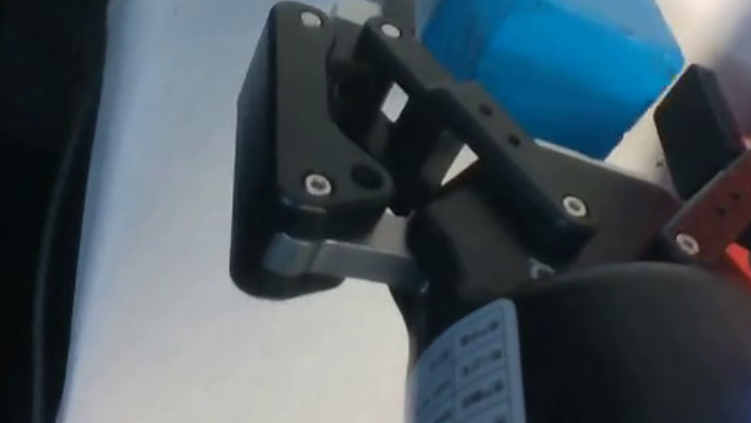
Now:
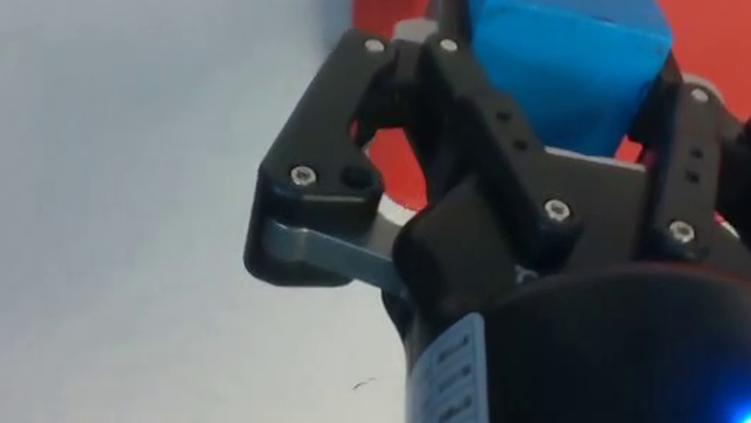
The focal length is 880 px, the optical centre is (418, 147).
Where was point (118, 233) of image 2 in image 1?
[331, 319]
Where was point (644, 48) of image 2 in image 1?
moved
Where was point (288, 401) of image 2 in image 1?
out of view
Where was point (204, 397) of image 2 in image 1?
out of view
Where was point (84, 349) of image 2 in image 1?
out of view
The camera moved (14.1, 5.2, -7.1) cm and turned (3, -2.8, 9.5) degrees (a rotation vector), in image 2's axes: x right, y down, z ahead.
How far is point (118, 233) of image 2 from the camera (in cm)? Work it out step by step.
In image 1: (331, 319)
Lens distortion: small
With the camera's turn undone = (331, 319) rotated by (-3, 2.8, -9.5) degrees = (407, 375)
Parallax in x = 407 - 118 = 289 px
Pixels from centre = 407 - 418 = -11 px
Depth = (focal length × move right - pixels from centre × move ahead) / parallax = (880 × 14.1 - (-11) × (-7.1)) / 289 = (12408 - 78.1) / 289 = 12329.9 / 289 = 42.7 cm
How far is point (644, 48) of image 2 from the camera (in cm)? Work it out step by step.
In image 1: it moved, so can't triangulate
Estimated depth ≈ 20.4 cm
